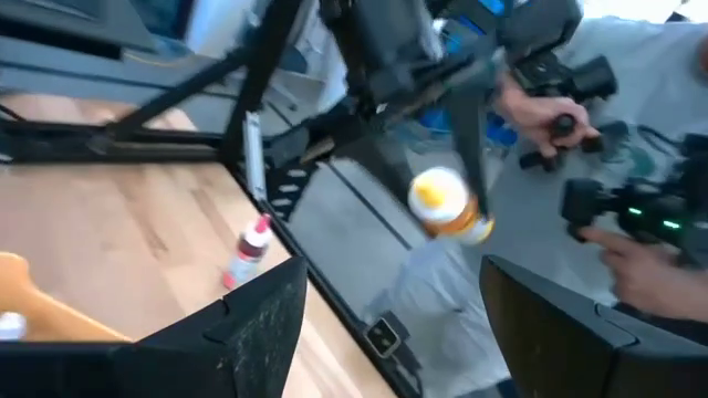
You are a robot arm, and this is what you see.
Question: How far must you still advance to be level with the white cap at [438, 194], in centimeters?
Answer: 8

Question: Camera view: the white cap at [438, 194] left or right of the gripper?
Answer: right

